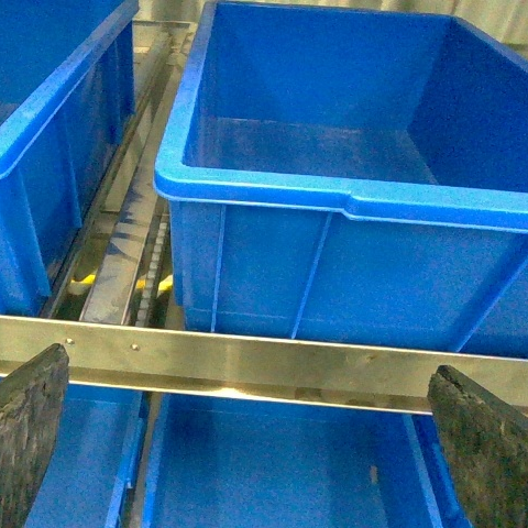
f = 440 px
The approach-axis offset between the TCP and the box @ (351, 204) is 0.160 metres.
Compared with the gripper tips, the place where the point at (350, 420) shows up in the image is lower.
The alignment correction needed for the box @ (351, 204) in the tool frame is 0.074 metres right and 0.024 metres down.
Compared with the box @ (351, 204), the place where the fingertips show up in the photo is lower.
